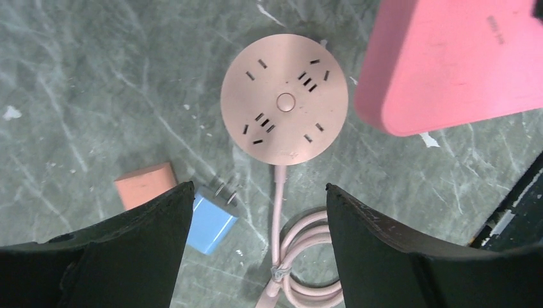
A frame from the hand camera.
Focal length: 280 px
In the pointing direction, the distance still to close between the jaws and the pink block at (451, 74) is 2.7 centimeters.
The side-to-side move that centers the gripper on the pink block at (451, 74) is 8.8 centimeters right.
